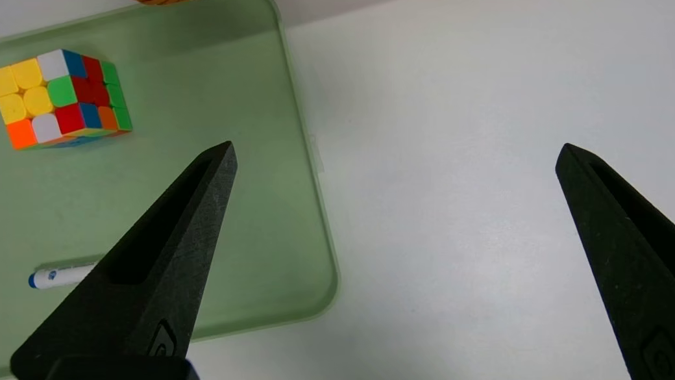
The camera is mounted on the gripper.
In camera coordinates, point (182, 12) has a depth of 33.2 centimeters.
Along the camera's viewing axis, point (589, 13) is 30.5 centimeters out.
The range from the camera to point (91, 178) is 35.5 centimeters.
